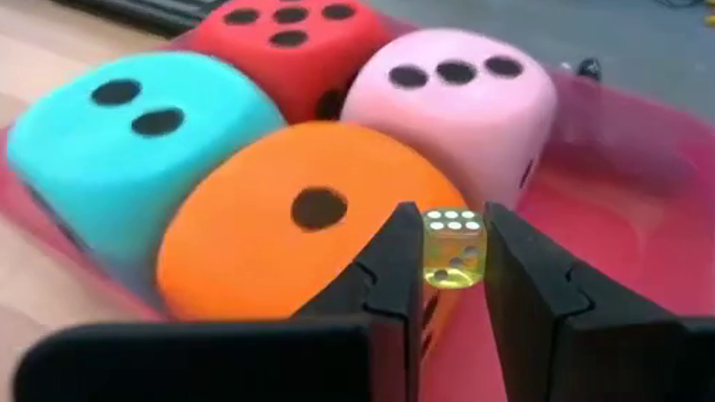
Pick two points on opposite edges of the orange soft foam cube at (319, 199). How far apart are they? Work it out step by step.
Real size ≈ 8.2 cm
Edge pixels: (164, 296), (404, 146)
Apparent size = √((404 − 164)² + (296 − 146)²) = 283 px
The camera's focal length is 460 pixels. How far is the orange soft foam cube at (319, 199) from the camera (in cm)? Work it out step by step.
Depth = focal length × real size / apparent size = 460 × 8.2 / 283 = 13.3 cm
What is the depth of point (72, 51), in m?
0.33
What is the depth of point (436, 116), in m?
0.17
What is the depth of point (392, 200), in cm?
13.7
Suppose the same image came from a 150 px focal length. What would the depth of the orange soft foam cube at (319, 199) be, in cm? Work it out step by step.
Depth = focal length × real size / apparent size = 150 × 8.2 / 283 = 4.3 cm
